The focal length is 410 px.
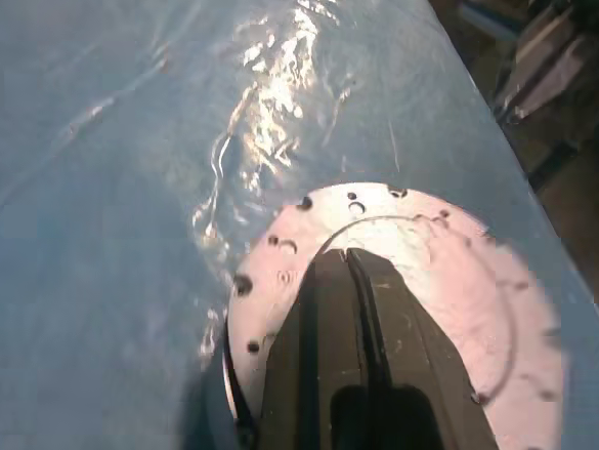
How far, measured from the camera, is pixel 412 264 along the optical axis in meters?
0.115

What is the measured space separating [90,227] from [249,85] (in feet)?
0.512

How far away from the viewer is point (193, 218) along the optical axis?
0.175 m

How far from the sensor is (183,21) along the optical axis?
0.315 metres

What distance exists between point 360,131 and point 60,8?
222 millimetres

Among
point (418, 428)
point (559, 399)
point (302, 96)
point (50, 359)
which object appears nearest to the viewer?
point (418, 428)

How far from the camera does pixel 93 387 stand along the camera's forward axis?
118 millimetres

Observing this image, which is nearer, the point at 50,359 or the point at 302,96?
the point at 50,359

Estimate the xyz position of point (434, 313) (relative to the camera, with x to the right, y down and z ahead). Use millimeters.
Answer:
(36, 23, 106)

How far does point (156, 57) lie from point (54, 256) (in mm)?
173

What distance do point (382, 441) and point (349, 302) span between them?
23 mm

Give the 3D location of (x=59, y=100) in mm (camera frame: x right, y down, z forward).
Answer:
(-123, -64, 203)

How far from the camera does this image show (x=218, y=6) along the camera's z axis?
351 millimetres

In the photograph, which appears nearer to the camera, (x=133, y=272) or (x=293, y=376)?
(x=293, y=376)

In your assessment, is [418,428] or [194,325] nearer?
[418,428]

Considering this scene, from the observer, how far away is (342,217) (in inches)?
4.71

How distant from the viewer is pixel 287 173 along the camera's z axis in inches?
8.50

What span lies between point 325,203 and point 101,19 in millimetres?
254

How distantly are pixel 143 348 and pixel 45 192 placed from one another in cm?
8.0

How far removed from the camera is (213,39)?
30.7 centimetres

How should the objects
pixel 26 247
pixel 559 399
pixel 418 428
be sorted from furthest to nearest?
pixel 26 247 → pixel 559 399 → pixel 418 428

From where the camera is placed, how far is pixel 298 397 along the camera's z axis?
6.1cm

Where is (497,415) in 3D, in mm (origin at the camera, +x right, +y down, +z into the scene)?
(45, 44, 91)
